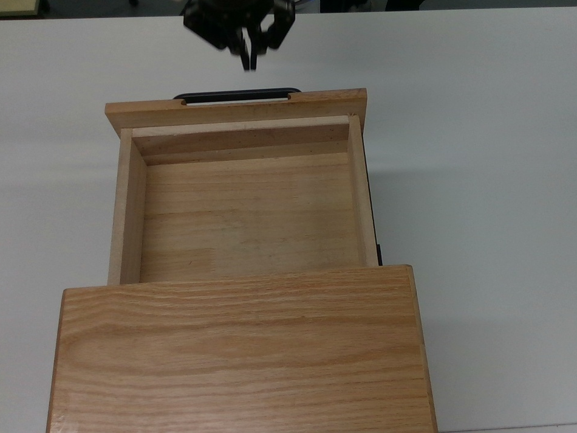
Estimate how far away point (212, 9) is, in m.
0.603
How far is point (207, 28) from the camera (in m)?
0.633
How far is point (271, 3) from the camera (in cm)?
59.9
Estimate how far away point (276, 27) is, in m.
0.631
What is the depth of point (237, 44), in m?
0.654
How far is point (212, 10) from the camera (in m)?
0.605
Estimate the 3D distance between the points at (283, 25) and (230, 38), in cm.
6.5
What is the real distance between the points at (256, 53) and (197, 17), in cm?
8.1
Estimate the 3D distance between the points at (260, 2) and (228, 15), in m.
0.038
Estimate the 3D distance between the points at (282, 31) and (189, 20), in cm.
10.6
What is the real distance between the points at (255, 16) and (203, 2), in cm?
5.8
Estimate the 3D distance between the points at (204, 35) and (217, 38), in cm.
1.5
